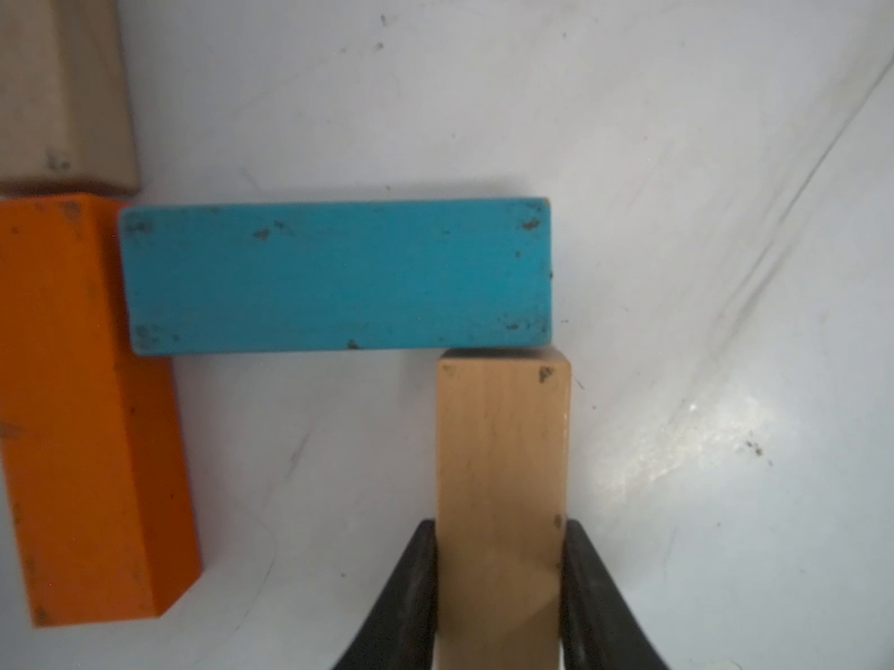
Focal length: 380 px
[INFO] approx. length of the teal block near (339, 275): 8.8 cm.
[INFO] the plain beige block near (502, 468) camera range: 7.7 cm.
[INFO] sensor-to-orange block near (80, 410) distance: 8.1 cm.
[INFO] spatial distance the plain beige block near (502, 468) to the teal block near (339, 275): 5.0 cm.
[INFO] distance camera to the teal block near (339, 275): 7.8 cm.
